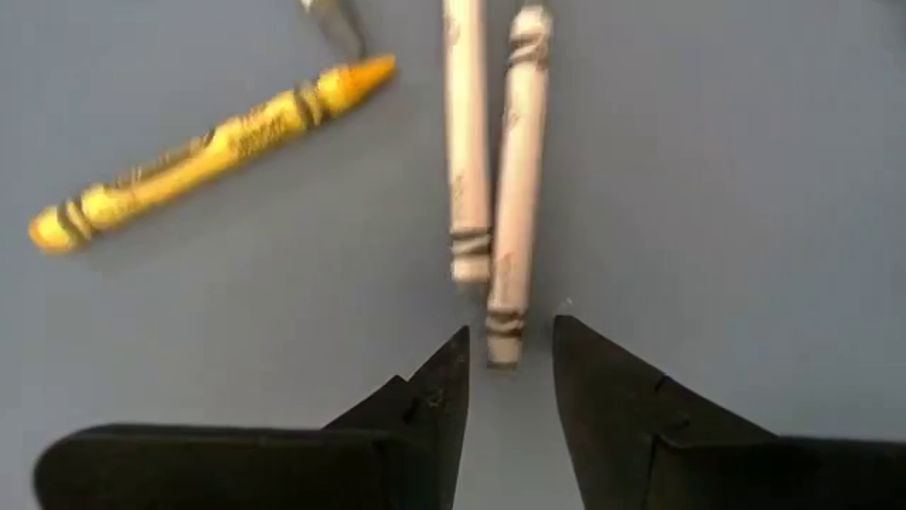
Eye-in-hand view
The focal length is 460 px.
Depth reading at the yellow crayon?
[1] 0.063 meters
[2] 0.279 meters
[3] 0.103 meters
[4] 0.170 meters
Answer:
[3] 0.103 meters
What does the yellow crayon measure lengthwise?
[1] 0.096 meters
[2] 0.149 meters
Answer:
[1] 0.096 meters
